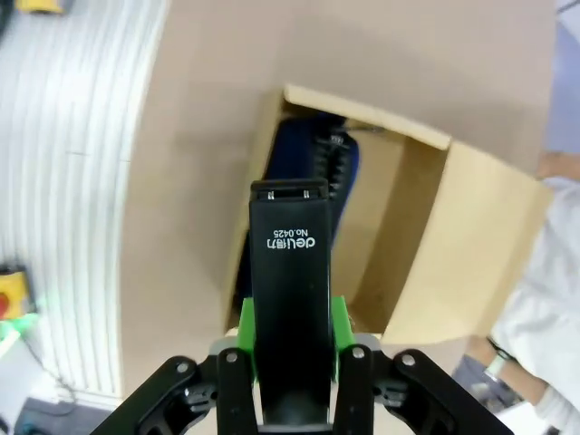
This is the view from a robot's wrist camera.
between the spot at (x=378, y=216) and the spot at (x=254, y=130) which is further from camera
spot at (x=378, y=216)
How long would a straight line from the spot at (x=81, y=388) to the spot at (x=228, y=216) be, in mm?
537
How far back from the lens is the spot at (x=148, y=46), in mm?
394
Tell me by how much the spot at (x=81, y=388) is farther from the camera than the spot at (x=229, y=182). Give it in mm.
176
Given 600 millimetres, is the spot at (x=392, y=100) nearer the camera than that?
Yes.
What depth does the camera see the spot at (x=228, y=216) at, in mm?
360
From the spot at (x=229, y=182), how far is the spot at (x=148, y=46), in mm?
256
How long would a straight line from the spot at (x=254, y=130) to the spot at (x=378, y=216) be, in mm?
186
